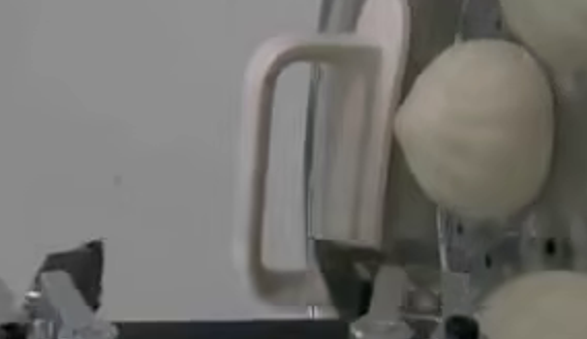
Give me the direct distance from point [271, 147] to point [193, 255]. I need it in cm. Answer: 11.3
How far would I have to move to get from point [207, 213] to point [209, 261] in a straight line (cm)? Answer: 4.2
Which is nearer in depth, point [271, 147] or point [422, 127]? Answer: point [422, 127]
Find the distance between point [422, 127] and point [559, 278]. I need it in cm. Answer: 7.6
